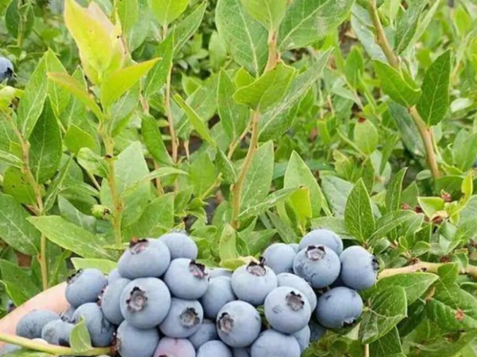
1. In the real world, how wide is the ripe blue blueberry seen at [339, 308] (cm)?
1.6
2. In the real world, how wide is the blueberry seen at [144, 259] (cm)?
1.7
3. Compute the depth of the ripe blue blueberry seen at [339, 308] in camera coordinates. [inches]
12.8
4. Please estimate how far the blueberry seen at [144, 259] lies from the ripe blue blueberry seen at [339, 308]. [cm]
6.9
